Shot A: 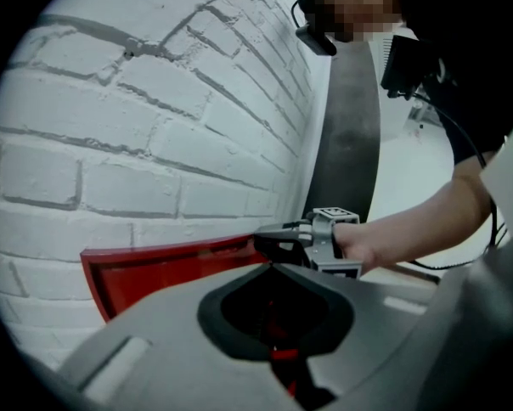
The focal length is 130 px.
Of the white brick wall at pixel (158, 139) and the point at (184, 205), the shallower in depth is the white brick wall at pixel (158, 139).
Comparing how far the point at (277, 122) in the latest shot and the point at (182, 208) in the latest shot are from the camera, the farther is the point at (277, 122) in the latest shot.
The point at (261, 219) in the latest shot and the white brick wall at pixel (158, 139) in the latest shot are 25.4 centimeters apart.
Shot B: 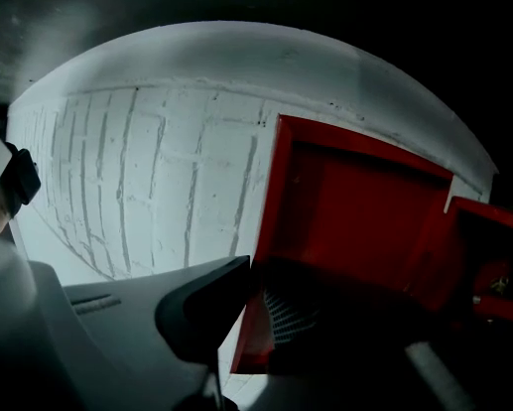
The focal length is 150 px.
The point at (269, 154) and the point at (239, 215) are 8.0 centimeters apart.
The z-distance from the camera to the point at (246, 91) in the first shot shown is 17.6 centimeters.
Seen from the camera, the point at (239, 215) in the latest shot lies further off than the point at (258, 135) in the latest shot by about 2.8 centimeters.
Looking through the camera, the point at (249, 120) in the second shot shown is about 14.9 centimeters away.
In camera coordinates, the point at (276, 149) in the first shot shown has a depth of 28.2 centimeters.
